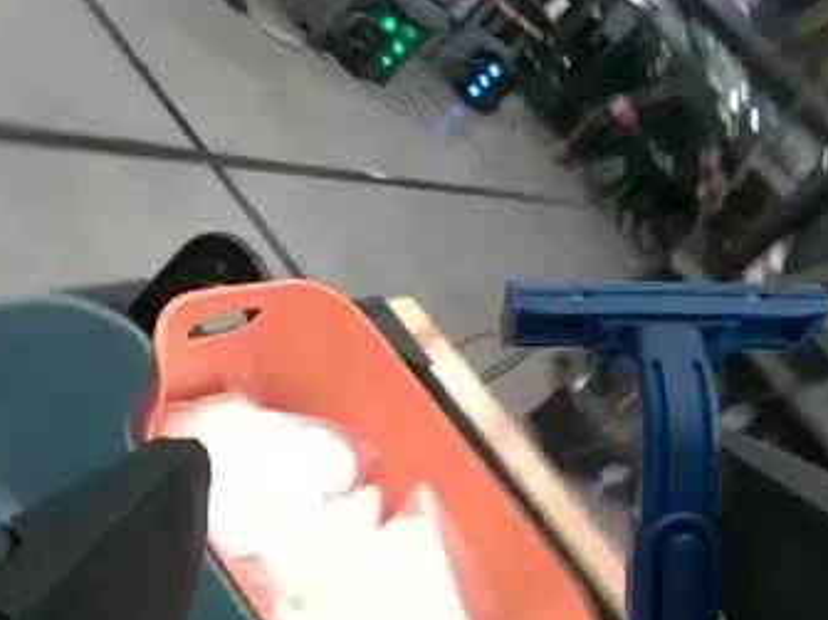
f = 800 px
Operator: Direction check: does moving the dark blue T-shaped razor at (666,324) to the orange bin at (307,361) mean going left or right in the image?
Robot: Left
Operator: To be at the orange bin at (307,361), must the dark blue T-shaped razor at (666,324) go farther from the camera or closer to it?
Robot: Farther
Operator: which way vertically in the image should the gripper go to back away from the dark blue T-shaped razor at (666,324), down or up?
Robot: Down
